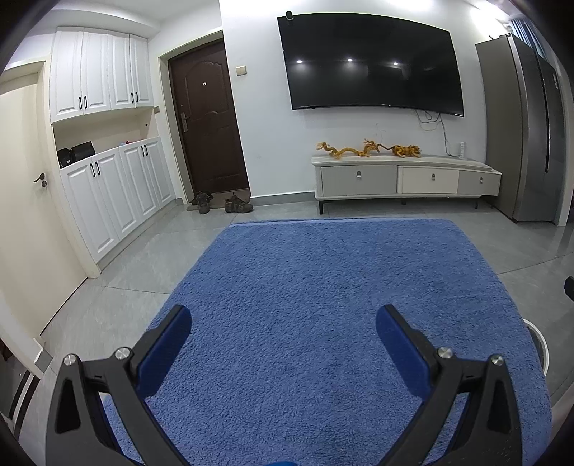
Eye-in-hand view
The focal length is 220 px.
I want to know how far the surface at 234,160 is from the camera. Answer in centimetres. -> 241.1 centimetres.
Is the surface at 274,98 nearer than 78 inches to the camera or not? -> Yes.
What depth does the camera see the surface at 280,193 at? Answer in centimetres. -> 194.1 centimetres.
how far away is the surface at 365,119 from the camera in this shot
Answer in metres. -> 1.477 metres.
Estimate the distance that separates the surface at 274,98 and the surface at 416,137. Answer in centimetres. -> 123.0 centimetres.
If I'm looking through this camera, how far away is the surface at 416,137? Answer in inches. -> 57.8 inches.
